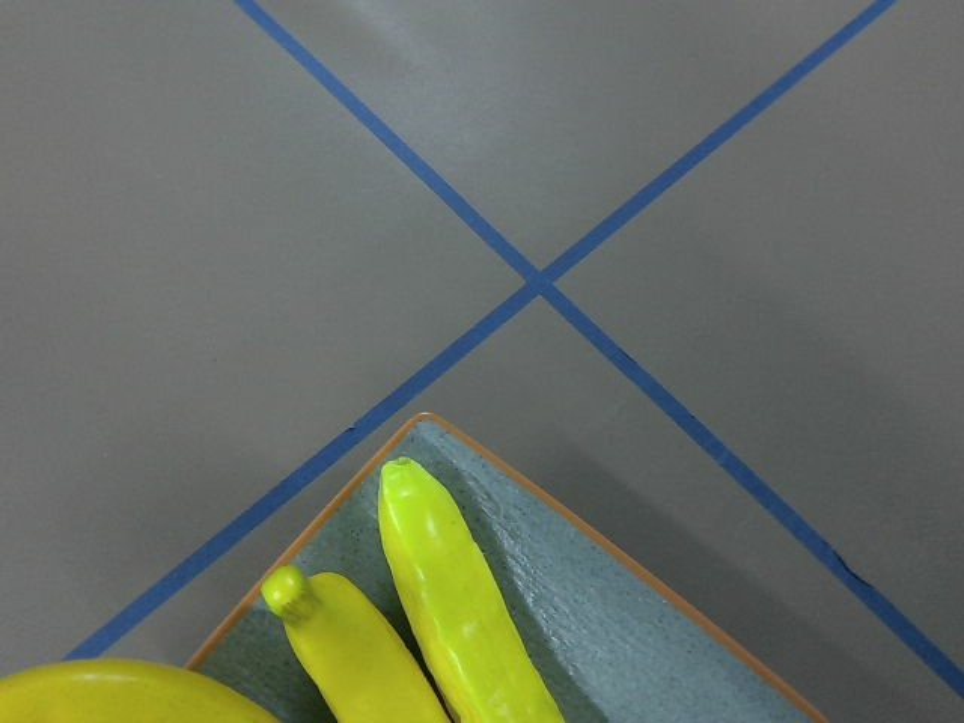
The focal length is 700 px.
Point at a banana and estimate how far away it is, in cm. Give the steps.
Location: (350, 648)
Edge pixels: (312, 678), (392, 627)
Size in pixels = sqrt((392 - 312)^2 + (678 - 627)^2) = 95 px
True size ≈ 3.3 cm
Depth = focal length * true size / size in pixels = 700 * 3.3 / 95 = 24.3 cm
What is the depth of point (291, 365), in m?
0.38
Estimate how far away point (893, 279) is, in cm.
41.2
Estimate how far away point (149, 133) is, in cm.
43.4
